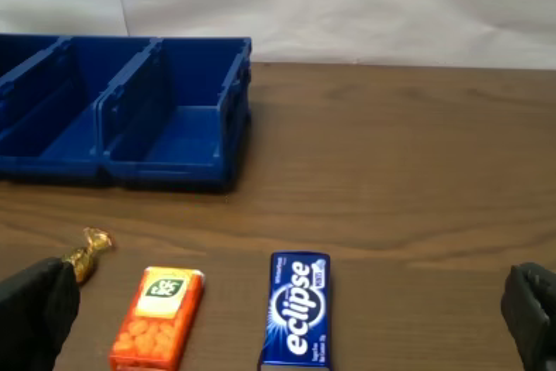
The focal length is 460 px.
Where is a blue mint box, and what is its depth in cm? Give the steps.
Location: (298, 329)
Edges: (268, 311), (329, 311)
Size in pixels = 329 − 268 = 61 px
Real size ≈ 3.4 cm
Depth = focal length × real size ÷ size in pixels = 460 × 3.4 ÷ 61 = 25.6 cm
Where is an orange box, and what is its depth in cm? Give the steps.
Location: (150, 342)
Edges: (129, 311), (188, 331)
Size in pixels = √((188 − 129)² + (331 − 311)²) = 62 px
Real size ≈ 3.7 cm
Depth = focal length × real size ÷ size in pixels = 460 × 3.7 ÷ 62 = 27.5 cm
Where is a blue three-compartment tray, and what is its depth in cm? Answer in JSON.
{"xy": [68, 124], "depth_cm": 48.1}
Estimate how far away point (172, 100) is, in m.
0.498
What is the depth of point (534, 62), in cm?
60.6
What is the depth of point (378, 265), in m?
0.320
